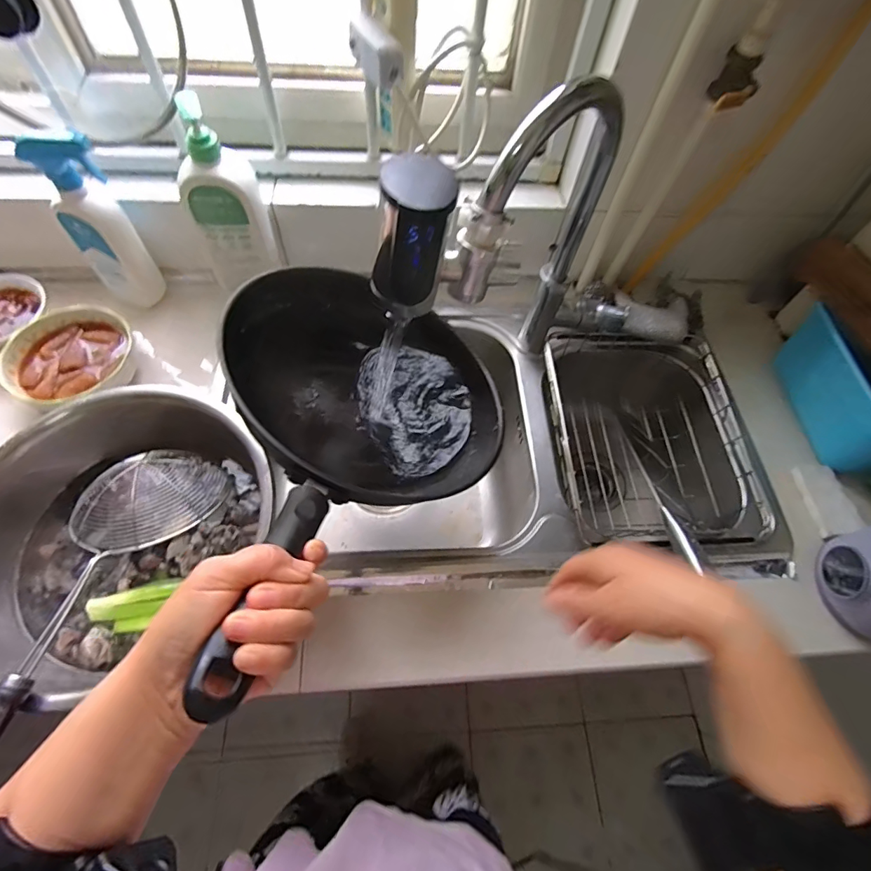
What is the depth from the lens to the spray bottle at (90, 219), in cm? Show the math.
Edges: (40, 132), (151, 308)
Actual size across the view ≈ 27.3 cm
Size in the image = √((151 - 40)² + (308 - 132)²) = 208 px
Focal length ≈ 460 px
Distance from the camera = focal length · actual size / size in the image = 460 · 27.3 / 208 = 60.4 cm
